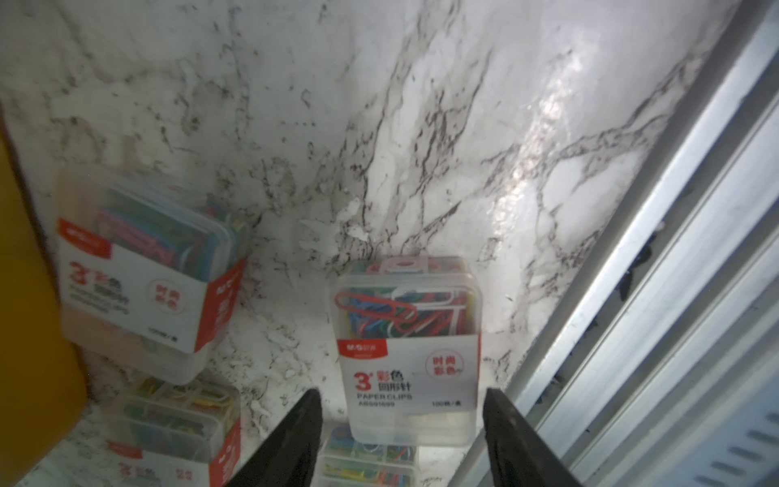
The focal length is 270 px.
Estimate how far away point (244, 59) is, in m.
0.085
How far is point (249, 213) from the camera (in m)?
0.104
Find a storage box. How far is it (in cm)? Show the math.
Pixel: (407, 303)
Endpoints: (338, 349), (479, 351)
Apparent span = √((479 - 338)² + (351 - 349)²) = 141 px
True span ≈ 4.8 cm
Distance = focal length × true span / apparent span = 270 × 4.8 / 141 = 9.2 cm
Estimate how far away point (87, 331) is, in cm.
10.2
